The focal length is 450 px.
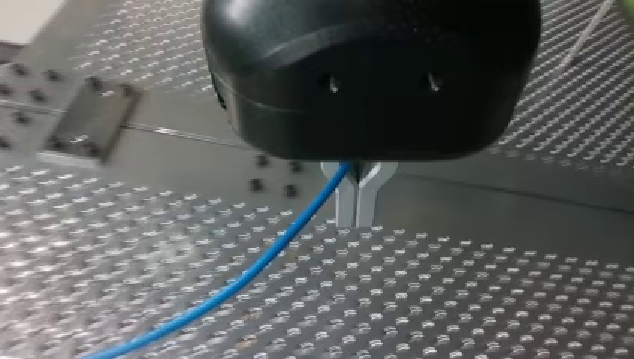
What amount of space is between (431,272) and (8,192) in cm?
33.7

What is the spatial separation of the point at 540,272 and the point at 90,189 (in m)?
0.380

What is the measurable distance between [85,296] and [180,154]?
0.470ft

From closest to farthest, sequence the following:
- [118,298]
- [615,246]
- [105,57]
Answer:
1. [118,298]
2. [615,246]
3. [105,57]

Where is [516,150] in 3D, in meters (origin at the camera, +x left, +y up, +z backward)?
(-0.208, 0.046, -0.488)

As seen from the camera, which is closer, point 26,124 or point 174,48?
point 26,124

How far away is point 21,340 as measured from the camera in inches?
11.27

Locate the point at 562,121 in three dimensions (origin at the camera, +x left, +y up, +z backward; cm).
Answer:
(-28.2, 8.4, -53.4)

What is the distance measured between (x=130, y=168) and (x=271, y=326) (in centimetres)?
18.1

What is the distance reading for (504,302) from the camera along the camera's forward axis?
368 mm

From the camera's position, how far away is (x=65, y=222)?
1.115ft

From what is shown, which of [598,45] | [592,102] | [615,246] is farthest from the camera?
[598,45]

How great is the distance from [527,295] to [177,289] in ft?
0.909

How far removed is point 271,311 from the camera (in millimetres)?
326

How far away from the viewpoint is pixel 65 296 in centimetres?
30.7

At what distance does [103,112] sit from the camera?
0.412 meters

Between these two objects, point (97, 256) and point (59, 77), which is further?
point (59, 77)

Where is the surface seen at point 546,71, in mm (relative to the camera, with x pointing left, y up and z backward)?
(-293, 160, -596)

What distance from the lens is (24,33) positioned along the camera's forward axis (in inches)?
19.98

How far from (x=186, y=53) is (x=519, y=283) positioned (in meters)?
0.401

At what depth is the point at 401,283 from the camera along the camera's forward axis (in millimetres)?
361

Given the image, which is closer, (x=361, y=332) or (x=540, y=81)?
(x=361, y=332)

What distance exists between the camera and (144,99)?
43.6 cm
